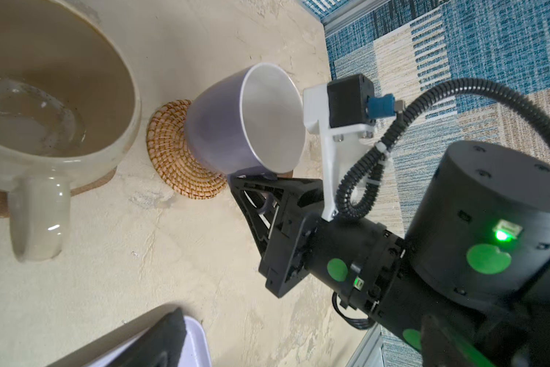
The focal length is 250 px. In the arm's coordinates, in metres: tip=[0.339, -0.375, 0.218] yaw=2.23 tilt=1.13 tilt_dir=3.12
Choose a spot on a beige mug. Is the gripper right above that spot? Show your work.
Beige mug: pixel (52, 92)
Spot straight below the gripper: (109, 300)
Offset right in the image ≈ -0.070 m
Offset up in the image ≈ 0.144 m
Image right, in the arm's axes = (cos(yaw), sin(yaw)) = (cos(2.23), sin(2.23)) = (-0.612, 0.790)
Image up, in the arm's axes = (-sin(yaw), cos(yaw)) = (-0.790, -0.612)
Move = offset right × image right + offset up × image up = -0.070 × (-0.612, 0.790) + 0.144 × (-0.790, -0.612) = (-0.071, -0.143) m
Target = tip + move = (0.339, -0.375) + (-0.071, -0.143) = (0.268, -0.518) m
Distance to move = √((-0.071)² + (-0.143)²) = 0.160 m
Lined up (within 0.02 m)? 0.160 ≥ 0.02, so no
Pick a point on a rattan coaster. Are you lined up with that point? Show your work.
Rattan coaster: pixel (187, 177)
Spot straight below the gripper: (109, 300)
Offset right in the image ≈ 0.045 m
Offset up in the image ≈ 0.114 m
Image right, in the arm's axes = (cos(yaw), sin(yaw)) = (cos(2.23), sin(2.23)) = (-0.612, 0.790)
Image up, in the arm's axes = (-sin(yaw), cos(yaw)) = (-0.790, -0.612)
Move = offset right × image right + offset up × image up = 0.045 × (-0.612, 0.790) + 0.114 × (-0.790, -0.612) = (-0.118, -0.034) m
Target = tip + move = (0.339, -0.375) + (-0.118, -0.034) = (0.221, -0.409) m
Distance to move = √((-0.118)² + (-0.034)²) = 0.123 m
Lined up (within 0.02 m)? 0.123 ≥ 0.02, so no
